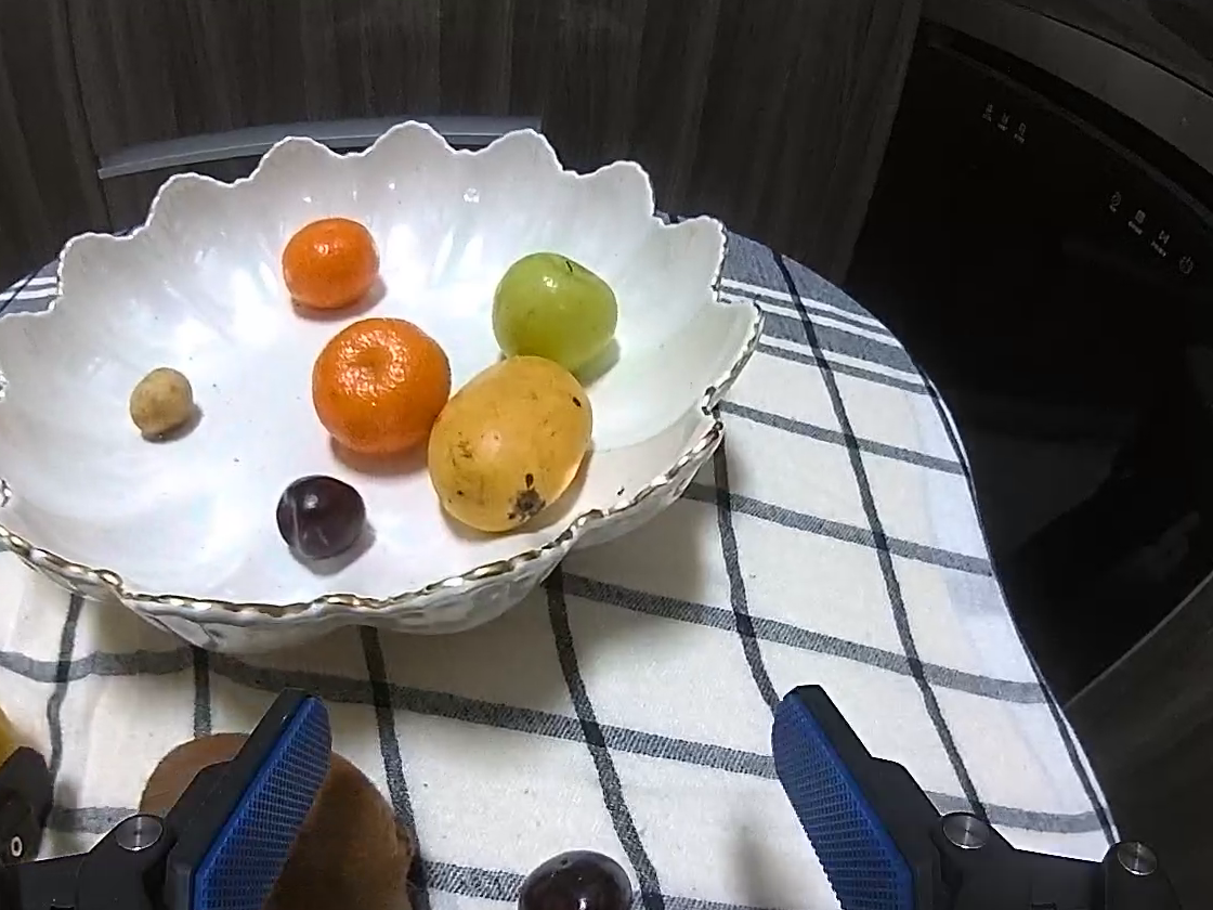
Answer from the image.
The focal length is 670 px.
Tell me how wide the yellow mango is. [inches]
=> 1.9 inches.
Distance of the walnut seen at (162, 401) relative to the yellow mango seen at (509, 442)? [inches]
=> 5.6 inches.
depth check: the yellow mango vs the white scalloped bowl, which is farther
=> The white scalloped bowl.
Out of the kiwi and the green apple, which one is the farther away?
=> The green apple.
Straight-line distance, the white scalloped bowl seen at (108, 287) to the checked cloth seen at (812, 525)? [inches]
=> 12.4 inches.
